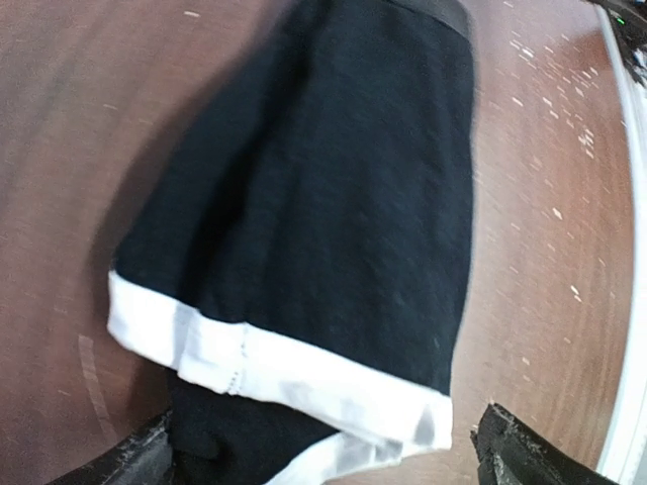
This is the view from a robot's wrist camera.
quick check: the cloth at pixel <290, 272> left or right of the tool tip
=> left
In the direction the gripper is pointing, how far off is the cloth at pixel <290, 272>, in millimetres? Number only.
=> 15
